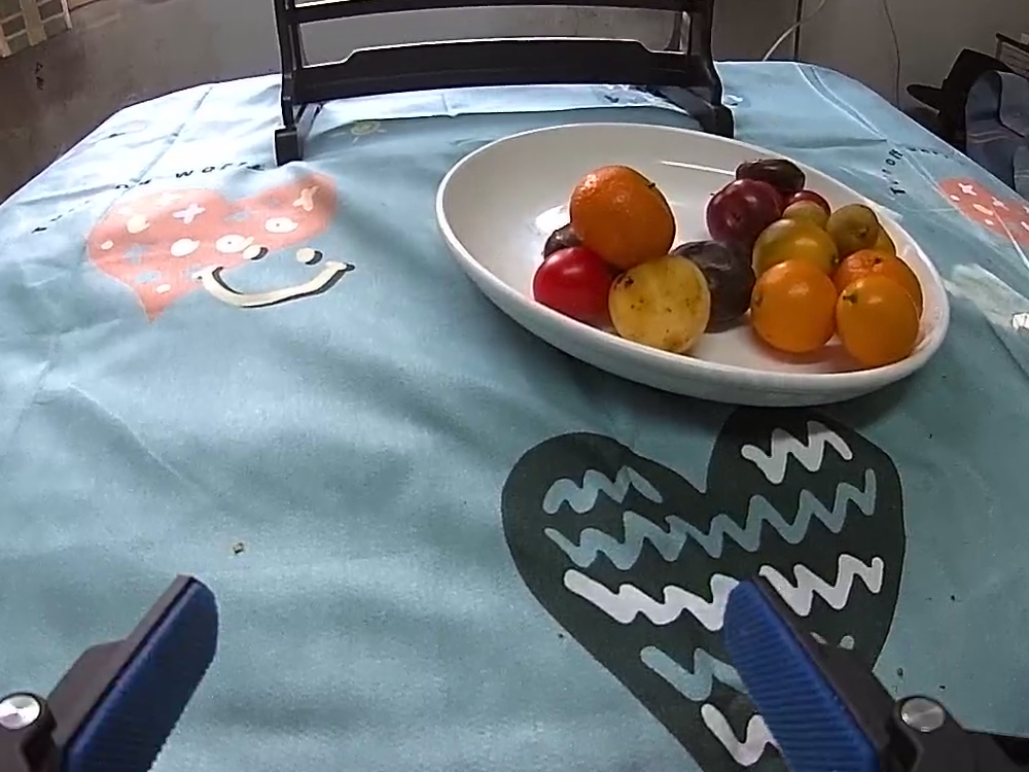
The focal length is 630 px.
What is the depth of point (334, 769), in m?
0.139
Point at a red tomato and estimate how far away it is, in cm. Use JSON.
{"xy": [573, 278], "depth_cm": 24.0}
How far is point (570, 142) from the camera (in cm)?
36.1
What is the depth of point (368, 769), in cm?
13.9
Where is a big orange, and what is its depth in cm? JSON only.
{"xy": [619, 213], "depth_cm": 23.0}
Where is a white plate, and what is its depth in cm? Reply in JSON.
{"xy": [505, 195], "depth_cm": 32.7}
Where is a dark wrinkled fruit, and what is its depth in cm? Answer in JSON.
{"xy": [728, 274], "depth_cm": 24.4}
